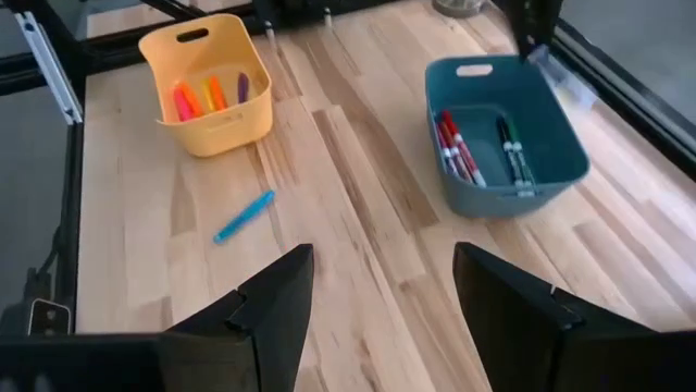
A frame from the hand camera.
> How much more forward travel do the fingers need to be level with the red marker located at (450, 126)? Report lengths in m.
Approximately 0.39 m.
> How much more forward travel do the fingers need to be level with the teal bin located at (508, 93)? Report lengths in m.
Approximately 0.40 m.
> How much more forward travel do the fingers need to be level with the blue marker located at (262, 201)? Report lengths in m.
Approximately 0.30 m.
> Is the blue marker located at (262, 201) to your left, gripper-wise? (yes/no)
Yes.
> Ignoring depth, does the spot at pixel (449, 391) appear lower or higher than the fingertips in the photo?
Lower.
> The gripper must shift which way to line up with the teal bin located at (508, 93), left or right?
Right.
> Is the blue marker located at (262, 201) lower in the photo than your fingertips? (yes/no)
No.
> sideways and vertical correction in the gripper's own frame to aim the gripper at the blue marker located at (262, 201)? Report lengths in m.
Left: 0.12 m, down: 0.10 m.
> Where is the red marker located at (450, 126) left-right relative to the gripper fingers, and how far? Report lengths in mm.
Right: 119 mm.
